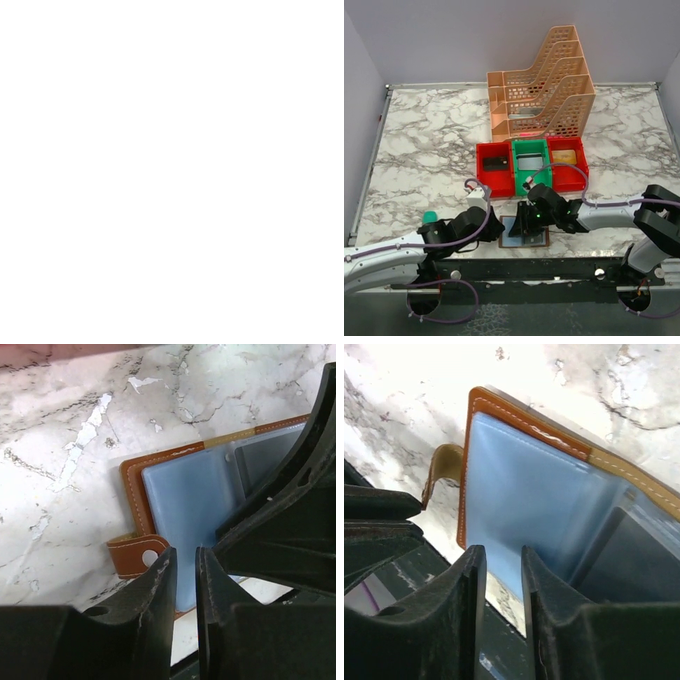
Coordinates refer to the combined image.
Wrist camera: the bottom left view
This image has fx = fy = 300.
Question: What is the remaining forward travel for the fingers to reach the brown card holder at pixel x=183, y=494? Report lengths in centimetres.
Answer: 4.6 centimetres

